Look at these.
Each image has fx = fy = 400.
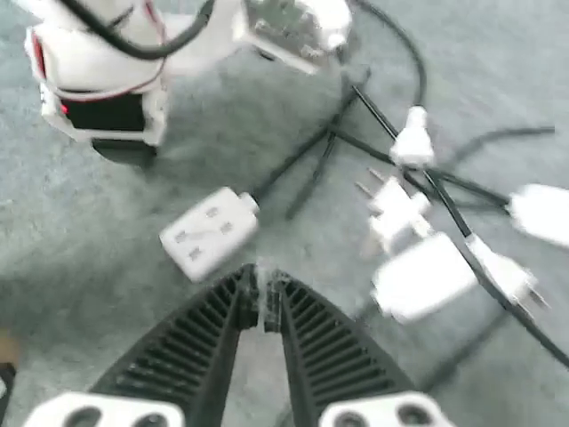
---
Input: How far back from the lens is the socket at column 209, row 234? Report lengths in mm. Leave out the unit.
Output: 236
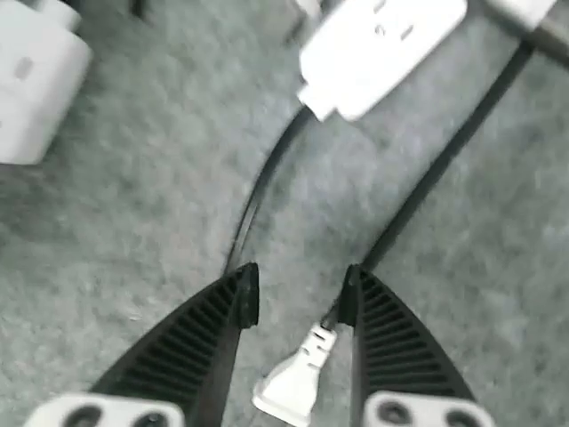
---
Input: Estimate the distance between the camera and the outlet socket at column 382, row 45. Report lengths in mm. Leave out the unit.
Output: 135
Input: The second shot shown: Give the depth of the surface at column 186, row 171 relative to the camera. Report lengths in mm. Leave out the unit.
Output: 160
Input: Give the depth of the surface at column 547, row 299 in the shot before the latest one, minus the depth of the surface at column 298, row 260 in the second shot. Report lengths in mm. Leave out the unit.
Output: 79
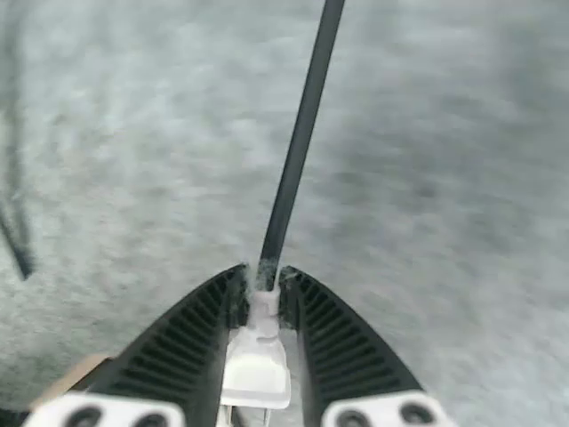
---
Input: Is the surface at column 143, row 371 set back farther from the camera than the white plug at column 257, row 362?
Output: No
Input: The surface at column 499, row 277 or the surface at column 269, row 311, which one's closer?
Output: surface at column 269, row 311
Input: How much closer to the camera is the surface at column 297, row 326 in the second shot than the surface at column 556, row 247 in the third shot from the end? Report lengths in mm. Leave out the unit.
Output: 86
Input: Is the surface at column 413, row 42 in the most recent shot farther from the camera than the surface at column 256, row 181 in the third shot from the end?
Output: No
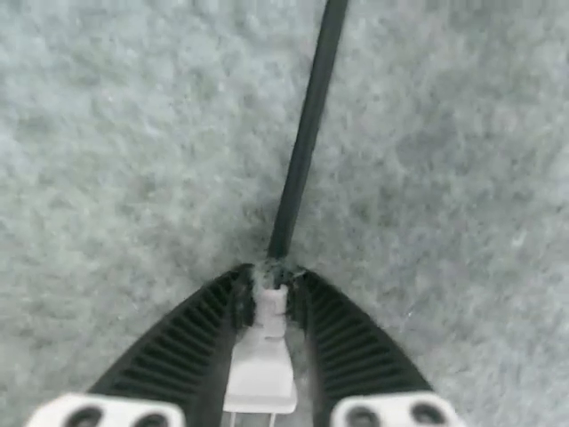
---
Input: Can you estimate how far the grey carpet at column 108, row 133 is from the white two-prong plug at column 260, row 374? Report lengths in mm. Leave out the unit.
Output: 80
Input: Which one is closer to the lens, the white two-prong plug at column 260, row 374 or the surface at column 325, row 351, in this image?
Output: surface at column 325, row 351
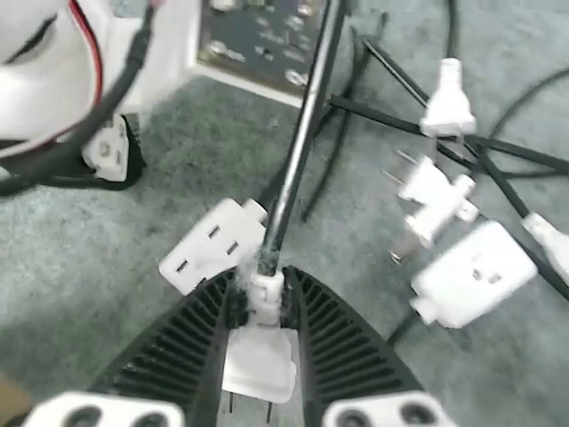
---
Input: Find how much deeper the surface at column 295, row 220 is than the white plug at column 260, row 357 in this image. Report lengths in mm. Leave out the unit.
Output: 92
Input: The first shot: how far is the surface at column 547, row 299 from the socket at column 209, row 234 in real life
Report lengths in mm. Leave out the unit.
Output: 206
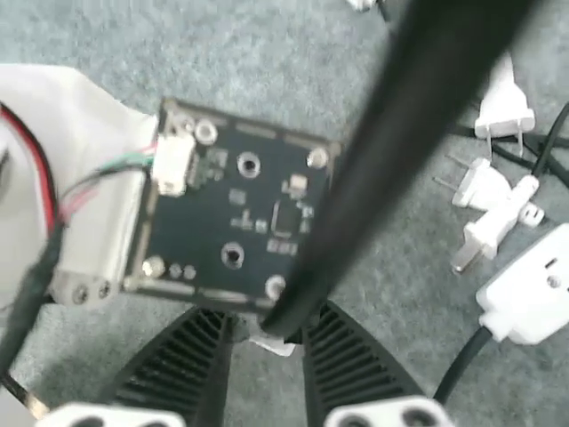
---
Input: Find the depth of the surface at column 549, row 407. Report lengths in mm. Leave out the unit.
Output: 181
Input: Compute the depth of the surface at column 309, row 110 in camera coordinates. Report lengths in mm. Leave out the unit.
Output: 226
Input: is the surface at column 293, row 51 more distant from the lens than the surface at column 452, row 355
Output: Yes
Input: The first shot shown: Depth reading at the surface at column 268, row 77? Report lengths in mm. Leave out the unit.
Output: 291
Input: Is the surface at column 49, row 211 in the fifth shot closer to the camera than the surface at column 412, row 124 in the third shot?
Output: No
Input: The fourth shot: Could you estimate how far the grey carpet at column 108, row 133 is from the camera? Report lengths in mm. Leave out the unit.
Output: 105
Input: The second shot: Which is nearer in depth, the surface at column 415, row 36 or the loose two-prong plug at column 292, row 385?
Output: surface at column 415, row 36
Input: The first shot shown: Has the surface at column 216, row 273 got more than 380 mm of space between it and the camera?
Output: No
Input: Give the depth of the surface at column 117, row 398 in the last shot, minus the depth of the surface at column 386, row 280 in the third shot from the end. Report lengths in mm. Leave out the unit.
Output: -53
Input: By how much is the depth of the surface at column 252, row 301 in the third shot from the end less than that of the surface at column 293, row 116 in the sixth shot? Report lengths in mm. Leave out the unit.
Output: 110
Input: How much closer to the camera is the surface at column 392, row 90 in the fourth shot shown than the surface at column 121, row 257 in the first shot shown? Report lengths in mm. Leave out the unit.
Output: 130
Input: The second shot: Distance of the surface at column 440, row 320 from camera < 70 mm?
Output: No
